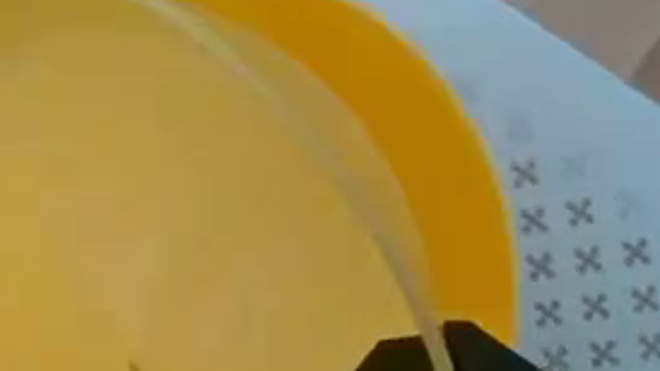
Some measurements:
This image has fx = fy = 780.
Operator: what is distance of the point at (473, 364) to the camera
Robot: Roughly 8.9 cm
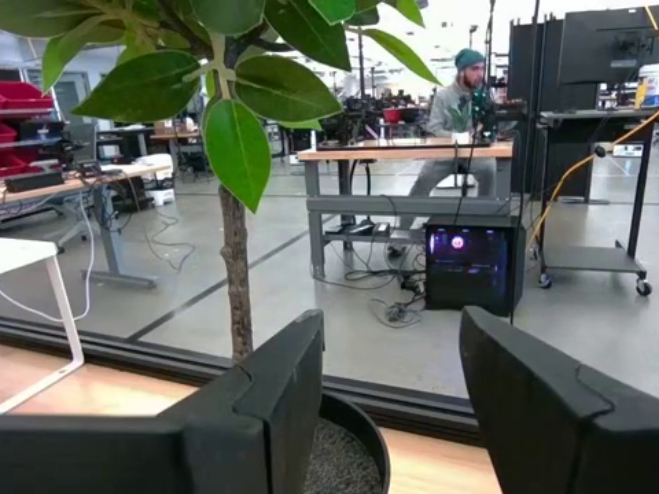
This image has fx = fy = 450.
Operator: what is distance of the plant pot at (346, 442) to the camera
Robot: Roughly 23.8 cm
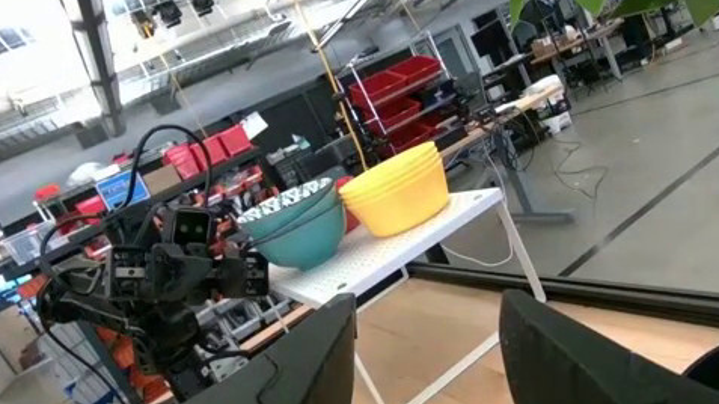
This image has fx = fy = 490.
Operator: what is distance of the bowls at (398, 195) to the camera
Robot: Roughly 49.5 cm
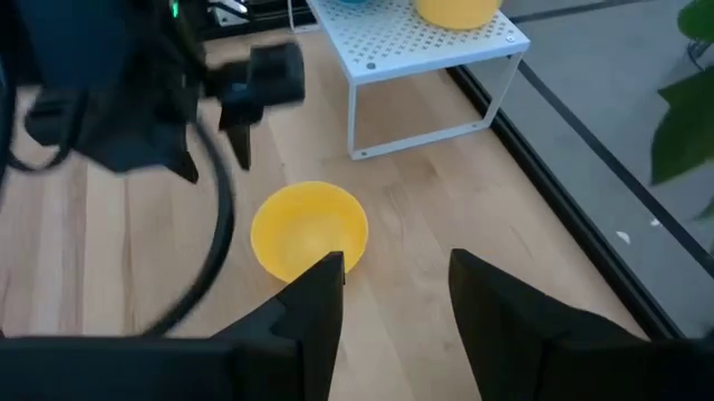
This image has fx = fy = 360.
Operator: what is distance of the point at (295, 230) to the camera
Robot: Roughly 41.5 cm
